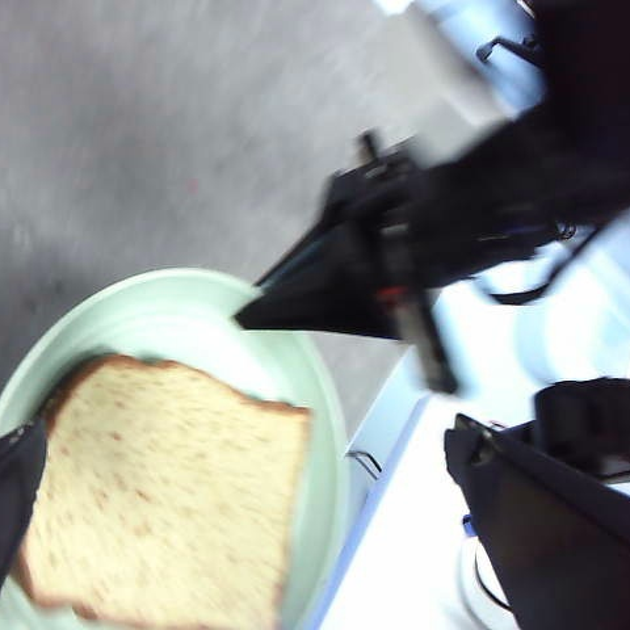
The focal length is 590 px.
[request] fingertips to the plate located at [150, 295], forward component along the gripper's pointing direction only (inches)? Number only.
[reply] 6
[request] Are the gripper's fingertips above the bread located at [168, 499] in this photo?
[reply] yep
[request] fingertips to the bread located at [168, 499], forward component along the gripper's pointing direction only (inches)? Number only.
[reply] 4
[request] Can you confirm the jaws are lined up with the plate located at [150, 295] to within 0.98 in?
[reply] nope
